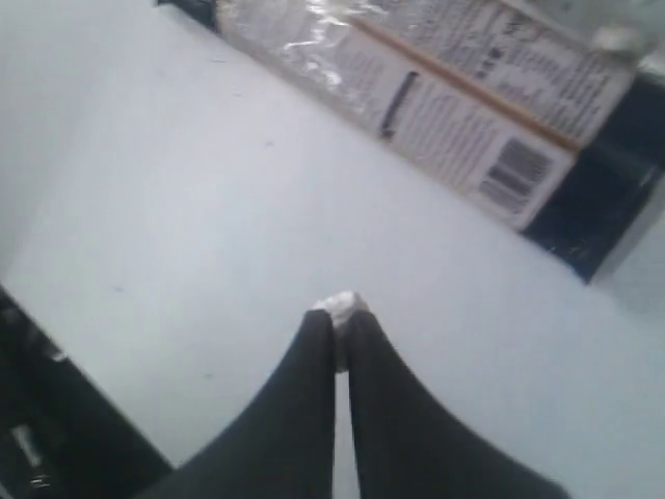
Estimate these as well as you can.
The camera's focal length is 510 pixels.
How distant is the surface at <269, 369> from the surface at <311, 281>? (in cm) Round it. approximately 6 cm
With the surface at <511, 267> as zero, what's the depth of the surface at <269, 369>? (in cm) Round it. approximately 5 cm
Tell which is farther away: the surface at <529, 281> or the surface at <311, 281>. the surface at <311, 281>
